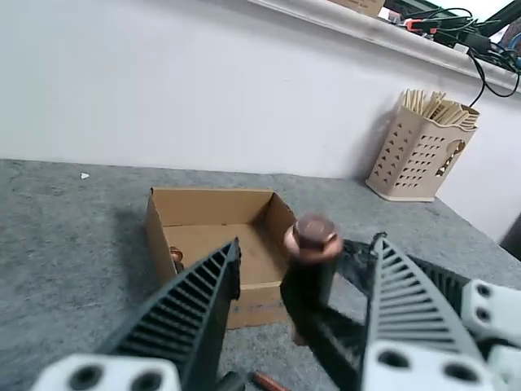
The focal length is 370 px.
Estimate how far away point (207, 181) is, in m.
0.542
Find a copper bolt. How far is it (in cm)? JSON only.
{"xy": [261, 379], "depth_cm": 28.8}
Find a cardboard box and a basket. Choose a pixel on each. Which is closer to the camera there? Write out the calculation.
Cardboard box: pixel (194, 220), depth ≈ 42.9 cm
Basket: pixel (422, 150), depth ≈ 64.5 cm
Comparison: 42.9 < 64.5
Closer to the camera: cardboard box
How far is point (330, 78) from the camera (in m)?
0.565
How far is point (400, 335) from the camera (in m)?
0.089
